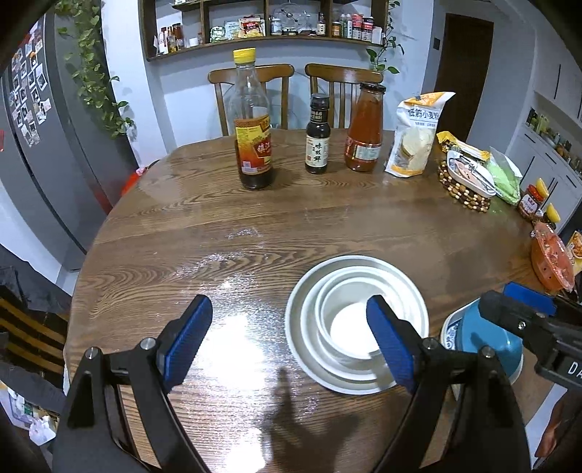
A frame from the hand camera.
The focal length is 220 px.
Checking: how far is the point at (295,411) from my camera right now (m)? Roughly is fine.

I'd estimate 0.17 m.

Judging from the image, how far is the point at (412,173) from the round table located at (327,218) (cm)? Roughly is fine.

I'd say 23 cm.

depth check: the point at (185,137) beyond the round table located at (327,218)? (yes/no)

Yes

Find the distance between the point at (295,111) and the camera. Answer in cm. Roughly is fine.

Its depth is about 120 cm.

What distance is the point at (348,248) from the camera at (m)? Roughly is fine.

The point at (348,248) sits about 0.30 m away.

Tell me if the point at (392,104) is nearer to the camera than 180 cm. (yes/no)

Yes

